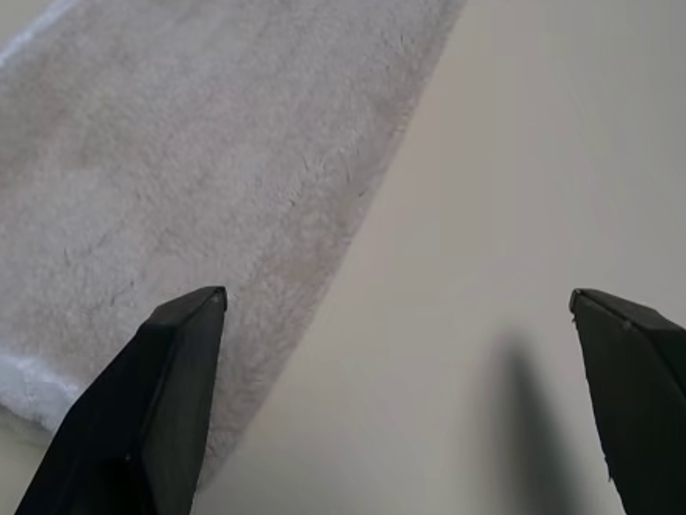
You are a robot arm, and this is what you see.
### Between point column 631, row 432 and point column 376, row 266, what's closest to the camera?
Point column 631, row 432.

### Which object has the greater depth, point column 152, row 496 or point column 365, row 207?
Point column 365, row 207.

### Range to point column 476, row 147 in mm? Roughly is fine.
Roughly 203 mm.

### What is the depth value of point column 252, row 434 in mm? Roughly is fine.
Roughly 151 mm.

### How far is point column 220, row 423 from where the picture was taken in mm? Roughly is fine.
Roughly 150 mm.

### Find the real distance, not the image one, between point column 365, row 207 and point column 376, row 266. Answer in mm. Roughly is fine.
Roughly 21 mm.

